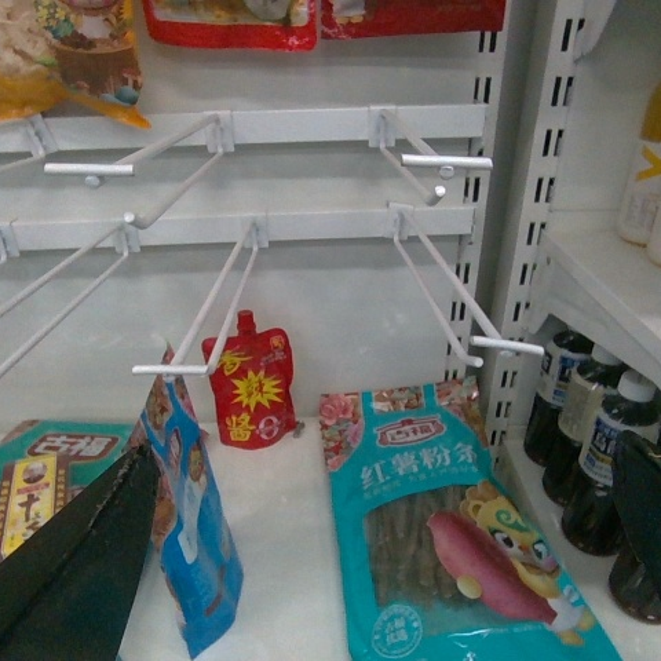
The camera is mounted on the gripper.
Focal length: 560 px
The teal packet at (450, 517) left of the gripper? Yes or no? No
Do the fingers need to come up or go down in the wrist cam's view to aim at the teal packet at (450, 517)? To aim directly at the teal packet at (450, 517), the end effector must shift, in its own camera frame, down.
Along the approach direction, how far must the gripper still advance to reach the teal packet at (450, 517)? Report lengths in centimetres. The fingertips would come level with the teal packet at (450, 517) after a forward move of 28.1 cm.
